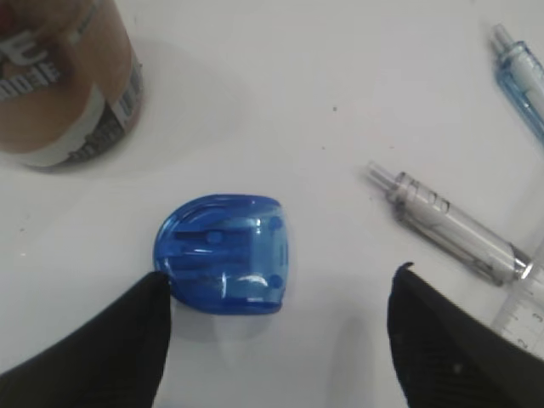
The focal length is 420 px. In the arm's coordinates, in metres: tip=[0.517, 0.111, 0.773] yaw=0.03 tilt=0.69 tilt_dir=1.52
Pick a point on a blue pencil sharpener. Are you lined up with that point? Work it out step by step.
Blue pencil sharpener: pixel (225, 256)
Spot straight below the gripper: (279, 300)
Offset right in the image ≈ -0.016 m
Offset up in the image ≈ 0.012 m
Image right, in the arm's axes = (cos(yaw), sin(yaw)) = (cos(0.03), sin(0.03)) = (1.000, 0.030)
Image up, in the arm's axes = (-sin(yaw), cos(yaw)) = (-0.030, 1.000)
Move = offset right × image right + offset up × image up = -0.016 × (1.000, 0.030) + 0.012 × (-0.030, 1.000) = (-0.016, 0.012) m
New position = tip + move = (0.517, 0.111) + (-0.016, 0.012) = (0.501, 0.123) m
Length of the move = √((-0.016)² + 0.012²) = 0.02000 m
Lined up (within 0.02 m)? 0.02000 ≥ 0.02, so no
